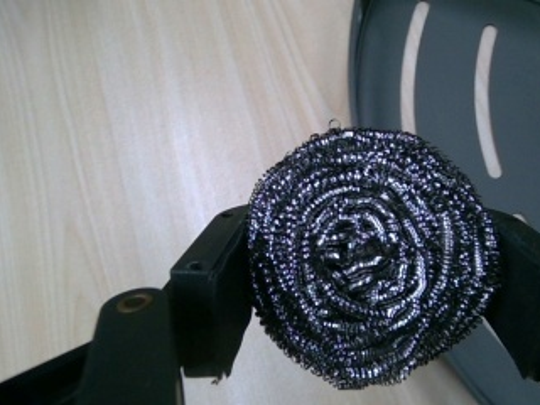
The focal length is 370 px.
Question: How wide must the gripper open to fit around the silver-grey steel scourer? In cm, please. Round it. Number only.
Answer: 5

Question: distance from camera to the silver-grey steel scourer? In cm, please. Round it. Number only.
Answer: 8

